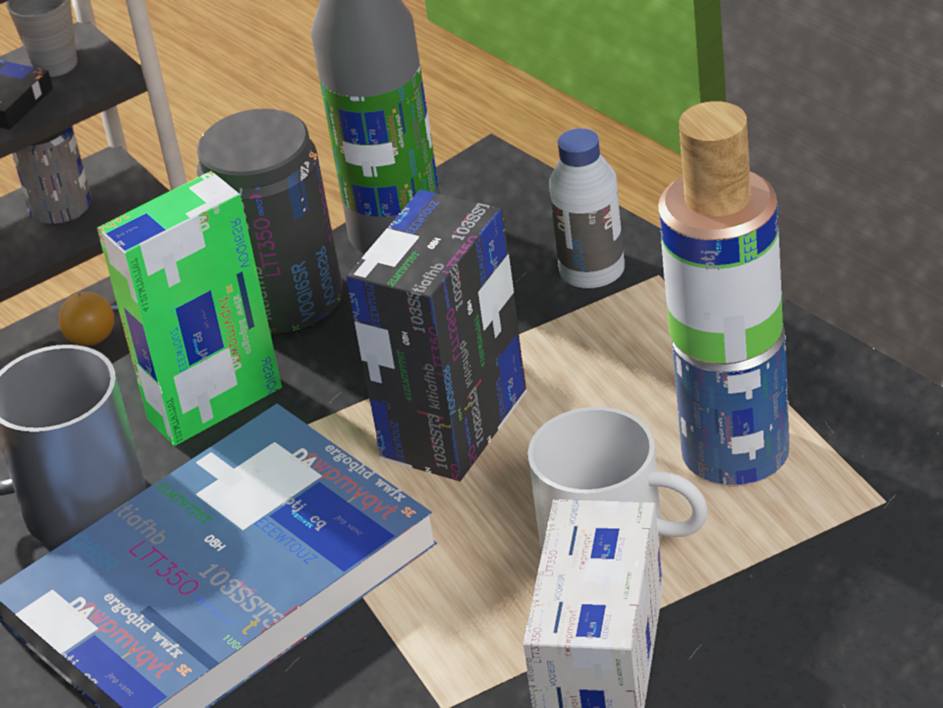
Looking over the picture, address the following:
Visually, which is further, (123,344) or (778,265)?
(123,344)

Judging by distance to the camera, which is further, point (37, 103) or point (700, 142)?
point (37, 103)

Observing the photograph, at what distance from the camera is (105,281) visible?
3.31 m

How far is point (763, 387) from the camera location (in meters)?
1.63

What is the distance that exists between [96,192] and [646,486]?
1.66 m

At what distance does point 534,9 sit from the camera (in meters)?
3.49

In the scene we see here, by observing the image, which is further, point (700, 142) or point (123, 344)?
point (123, 344)

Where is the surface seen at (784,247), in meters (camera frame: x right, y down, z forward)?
(0.287, -0.098, 2.292)

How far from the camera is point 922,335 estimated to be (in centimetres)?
219.9

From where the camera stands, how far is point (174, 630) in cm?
160.3

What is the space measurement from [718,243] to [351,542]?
317 millimetres

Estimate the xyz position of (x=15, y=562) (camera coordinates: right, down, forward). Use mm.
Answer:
(-312, 143, 1712)

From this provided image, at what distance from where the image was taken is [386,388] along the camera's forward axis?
5.566 ft

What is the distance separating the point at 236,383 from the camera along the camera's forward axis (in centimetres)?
179.1

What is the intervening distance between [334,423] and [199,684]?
272mm

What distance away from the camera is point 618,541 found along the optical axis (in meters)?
1.55

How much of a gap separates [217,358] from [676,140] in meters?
1.71
